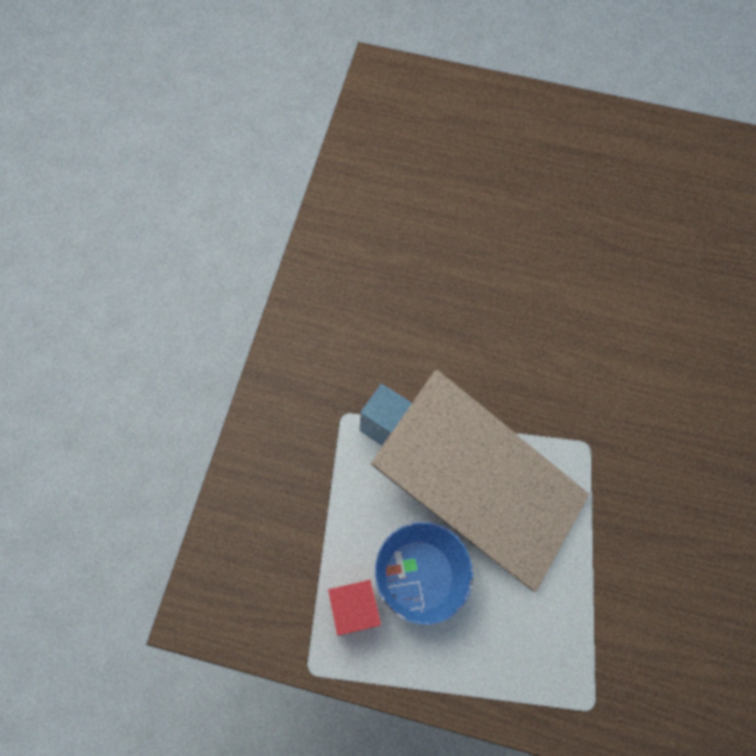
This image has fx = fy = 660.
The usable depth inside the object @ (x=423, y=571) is 42mm.
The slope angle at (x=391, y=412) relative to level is 0 deg.
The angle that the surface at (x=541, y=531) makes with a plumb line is 72 deg.
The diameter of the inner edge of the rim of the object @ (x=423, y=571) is 99mm.
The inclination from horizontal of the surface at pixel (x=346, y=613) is 0 deg.
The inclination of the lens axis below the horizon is 67 deg.
